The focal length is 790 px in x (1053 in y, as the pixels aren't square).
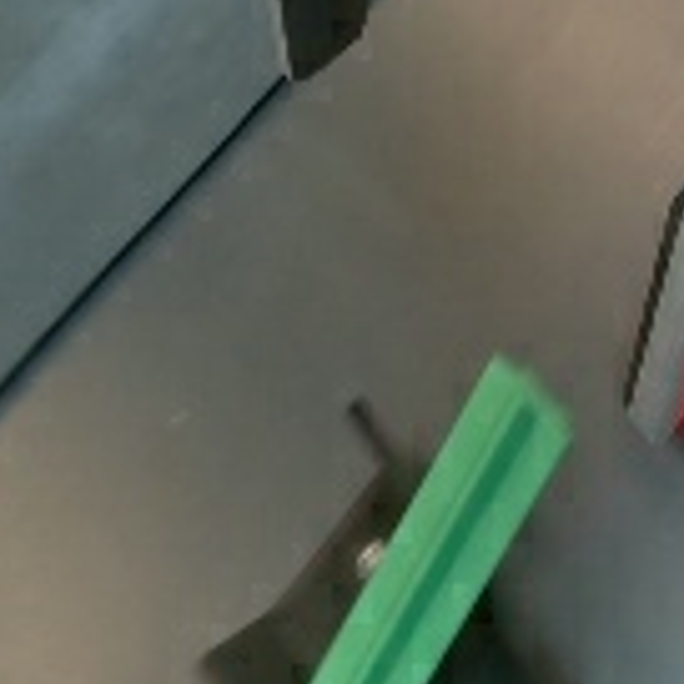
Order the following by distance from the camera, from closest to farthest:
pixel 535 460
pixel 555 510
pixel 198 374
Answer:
pixel 535 460 → pixel 555 510 → pixel 198 374

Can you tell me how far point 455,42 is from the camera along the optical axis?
427mm

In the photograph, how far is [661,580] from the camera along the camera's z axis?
32.8cm

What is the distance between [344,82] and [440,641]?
25.0cm

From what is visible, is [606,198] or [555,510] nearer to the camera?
[555,510]

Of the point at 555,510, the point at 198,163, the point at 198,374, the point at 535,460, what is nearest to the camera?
the point at 535,460

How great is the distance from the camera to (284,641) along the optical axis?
0.355m

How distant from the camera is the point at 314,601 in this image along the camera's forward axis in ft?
1.178

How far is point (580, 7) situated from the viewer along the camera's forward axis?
0.413 metres

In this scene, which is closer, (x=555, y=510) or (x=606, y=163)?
(x=555, y=510)

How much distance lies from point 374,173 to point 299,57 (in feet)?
0.823

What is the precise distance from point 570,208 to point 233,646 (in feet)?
0.729

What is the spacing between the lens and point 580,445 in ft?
1.158

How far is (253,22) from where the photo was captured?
1.426 ft

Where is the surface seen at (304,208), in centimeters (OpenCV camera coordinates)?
(-1.9, -5.3, 42.3)

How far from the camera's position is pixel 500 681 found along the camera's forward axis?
12.92 inches

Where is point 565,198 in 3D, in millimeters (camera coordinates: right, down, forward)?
(113, -54, 387)

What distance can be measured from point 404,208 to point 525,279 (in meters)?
0.070

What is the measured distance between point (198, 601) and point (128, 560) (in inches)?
1.60

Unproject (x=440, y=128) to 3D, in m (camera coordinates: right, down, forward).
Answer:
(0.053, -0.085, 0.415)

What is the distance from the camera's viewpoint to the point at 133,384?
421mm

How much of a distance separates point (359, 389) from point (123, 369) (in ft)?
0.419

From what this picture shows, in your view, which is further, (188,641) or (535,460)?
(188,641)
